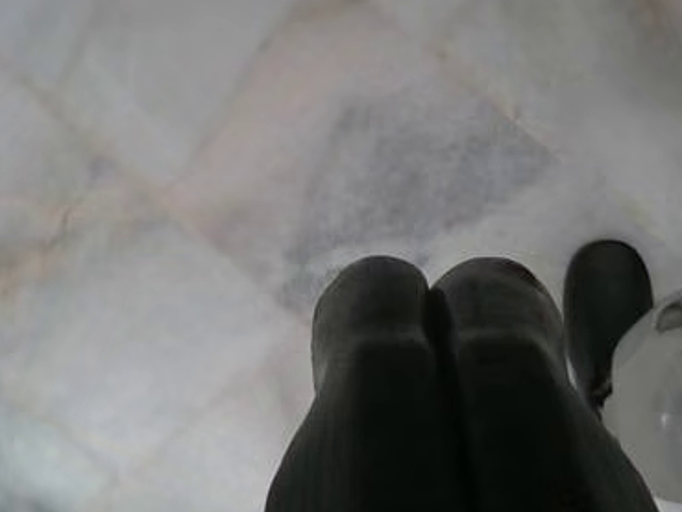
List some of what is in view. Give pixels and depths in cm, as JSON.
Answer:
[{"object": "marble floor", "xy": [113, 98], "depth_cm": 66.5}]

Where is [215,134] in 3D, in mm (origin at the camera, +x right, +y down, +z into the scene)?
(-107, -104, 652)

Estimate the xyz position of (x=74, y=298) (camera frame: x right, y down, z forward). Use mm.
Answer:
(-237, 38, 684)

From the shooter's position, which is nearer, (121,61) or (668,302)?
(668,302)

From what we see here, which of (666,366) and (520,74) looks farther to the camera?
(520,74)

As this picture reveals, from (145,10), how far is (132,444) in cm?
38.1

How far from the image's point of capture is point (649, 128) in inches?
23.38

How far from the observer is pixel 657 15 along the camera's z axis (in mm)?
590

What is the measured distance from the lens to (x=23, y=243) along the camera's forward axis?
69.0 cm

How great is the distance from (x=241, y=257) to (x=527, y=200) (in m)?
0.246

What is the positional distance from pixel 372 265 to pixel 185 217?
0.582m

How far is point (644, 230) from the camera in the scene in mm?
598

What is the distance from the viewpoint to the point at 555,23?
602mm

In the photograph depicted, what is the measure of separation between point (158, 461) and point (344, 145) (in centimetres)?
32.6

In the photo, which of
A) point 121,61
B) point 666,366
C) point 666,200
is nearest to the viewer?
point 666,366

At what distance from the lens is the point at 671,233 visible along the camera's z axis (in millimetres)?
594

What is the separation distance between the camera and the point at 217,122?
0.651 metres

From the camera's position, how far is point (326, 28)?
63.1 cm
